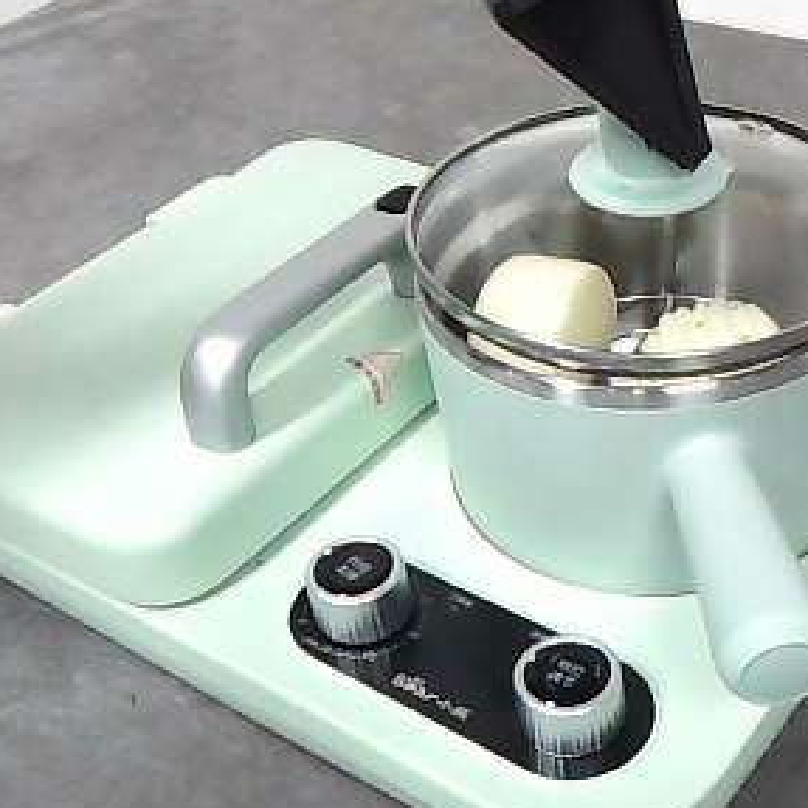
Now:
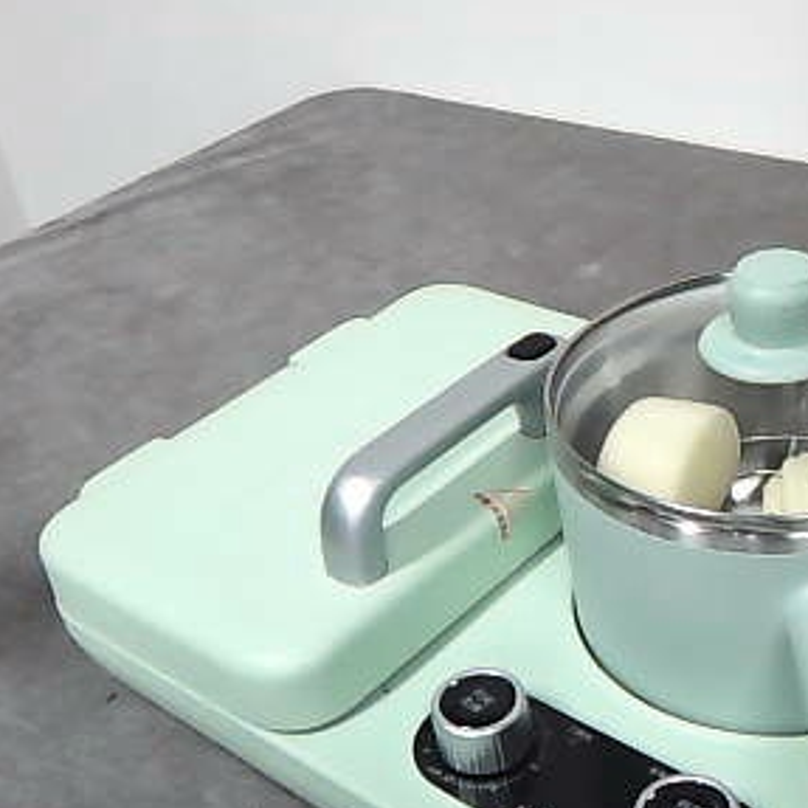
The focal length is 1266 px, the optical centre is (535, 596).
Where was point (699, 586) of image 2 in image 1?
[578, 446]
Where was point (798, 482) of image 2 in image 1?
[674, 336]
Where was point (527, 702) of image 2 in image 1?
[405, 569]
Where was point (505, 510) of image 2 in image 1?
[378, 374]
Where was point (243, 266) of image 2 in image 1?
[99, 126]
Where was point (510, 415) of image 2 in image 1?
[380, 273]
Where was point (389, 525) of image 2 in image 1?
[255, 389]
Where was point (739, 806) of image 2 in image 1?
[619, 665]
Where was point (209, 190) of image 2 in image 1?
[60, 45]
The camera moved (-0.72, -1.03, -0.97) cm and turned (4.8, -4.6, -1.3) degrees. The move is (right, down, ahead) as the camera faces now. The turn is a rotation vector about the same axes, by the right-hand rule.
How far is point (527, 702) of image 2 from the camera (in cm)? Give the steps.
Same point in image 1: (405, 569)
Lens distortion: small
With the camera's turn undone = (405, 569) rotated by (-4.8, 4.6, 1.3) degrees = (506, 673)
Disparity in y = 673 − 702 = -29 px
Pixels from centre = 673 − 596 = 77 px
Depth = (focal length × move down − pixels from centre × move ahead) / disparity = (1266 × (-1.03) − 77 × (-0.97)) / (-29) = (-1303.98 − (-74.69)) / (-29) = -1229.29 / (-29) = 42.4 cm
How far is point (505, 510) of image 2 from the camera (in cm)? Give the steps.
Same point in image 1: (378, 374)
Lens distortion: small
With the camera's turn undone = (378, 374) rotated by (-4.8, 4.6, 1.3) degrees = (485, 481)
Disparity in y = 481 − 510 = -29 px
Pixels from centre = 481 − 596 = -115 px
Depth = (focal length × move down − pixels from centre × move ahead) / disparity = (1266 × (-1.03) − (-115) × (-0.97)) / (-29) = (-1303.98 − 111.55) / (-29) = -1415.53 / (-29) = 48.8 cm
